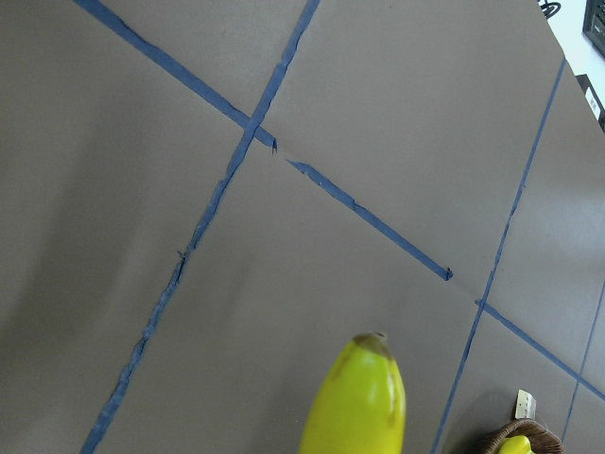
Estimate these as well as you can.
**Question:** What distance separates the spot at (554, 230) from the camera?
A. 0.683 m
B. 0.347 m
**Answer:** A. 0.683 m

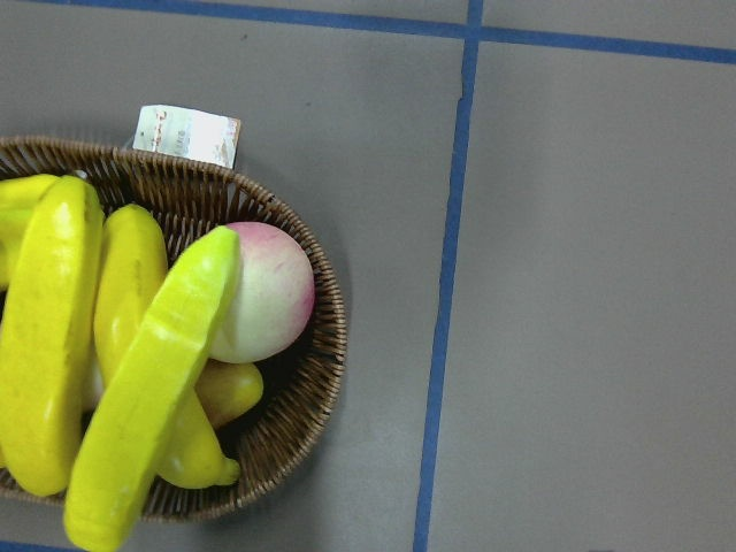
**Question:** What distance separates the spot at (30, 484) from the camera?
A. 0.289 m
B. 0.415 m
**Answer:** A. 0.289 m

